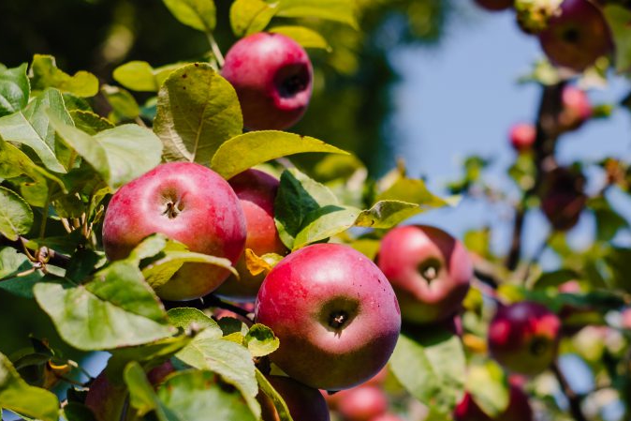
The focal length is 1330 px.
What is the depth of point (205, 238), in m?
0.657
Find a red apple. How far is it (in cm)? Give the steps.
Pixel: (330, 316)
Endpoints: (292, 254), (366, 379)
Span in the image = √((366 - 292)² + (379 - 254)²) = 145 px
Real span ≈ 7.3 cm
Depth = focal length × real span / span in the image = 1330 × 7.3 / 145 = 67.0 cm
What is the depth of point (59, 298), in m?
0.602
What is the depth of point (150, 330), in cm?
58.2
